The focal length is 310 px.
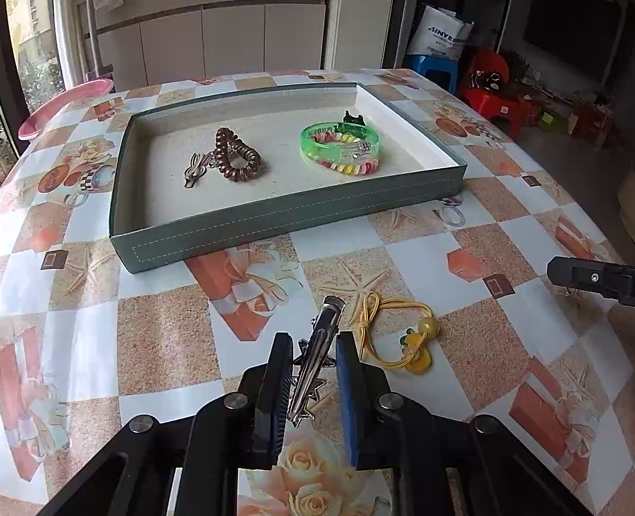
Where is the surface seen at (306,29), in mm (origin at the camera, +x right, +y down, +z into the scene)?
(-51, -1089, 1190)

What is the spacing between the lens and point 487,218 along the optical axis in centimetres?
25.8

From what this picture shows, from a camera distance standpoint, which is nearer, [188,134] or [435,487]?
[435,487]

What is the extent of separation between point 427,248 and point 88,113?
1.657 feet

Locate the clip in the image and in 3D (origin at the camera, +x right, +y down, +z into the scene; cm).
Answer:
(318,357), at (0.0, 4.0, 12.1)

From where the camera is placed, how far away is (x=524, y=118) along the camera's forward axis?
1.615m

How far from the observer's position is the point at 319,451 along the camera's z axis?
5.17 inches

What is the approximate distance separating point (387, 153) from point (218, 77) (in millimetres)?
352

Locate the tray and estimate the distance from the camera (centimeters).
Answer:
(261,224), 20.3 centimeters

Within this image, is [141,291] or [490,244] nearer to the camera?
[141,291]

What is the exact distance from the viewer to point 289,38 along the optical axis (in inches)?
47.53

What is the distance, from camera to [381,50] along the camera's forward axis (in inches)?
49.02

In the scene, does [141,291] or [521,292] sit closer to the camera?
[141,291]

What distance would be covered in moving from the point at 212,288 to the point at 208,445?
0.136 meters

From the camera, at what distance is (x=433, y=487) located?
0.047 meters

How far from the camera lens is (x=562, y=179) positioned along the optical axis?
1.569 m

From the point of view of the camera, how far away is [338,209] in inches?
8.79

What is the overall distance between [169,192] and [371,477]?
0.252 metres

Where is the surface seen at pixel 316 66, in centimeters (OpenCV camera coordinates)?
(-0.2, -97.0, 136.6)
